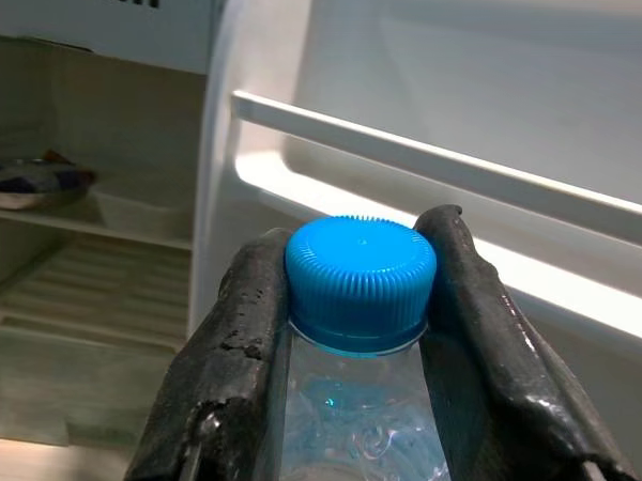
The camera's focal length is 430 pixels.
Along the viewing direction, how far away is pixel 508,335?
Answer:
2.4 in
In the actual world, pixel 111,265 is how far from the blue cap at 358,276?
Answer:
31.0 in
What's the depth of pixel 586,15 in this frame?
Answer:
8.1 in
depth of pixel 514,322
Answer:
2.5 in
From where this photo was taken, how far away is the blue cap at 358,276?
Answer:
2.8 in
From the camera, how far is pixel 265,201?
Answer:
10.5 in
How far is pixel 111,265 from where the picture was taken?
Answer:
30.0 in
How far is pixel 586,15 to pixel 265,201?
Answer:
7.6 in
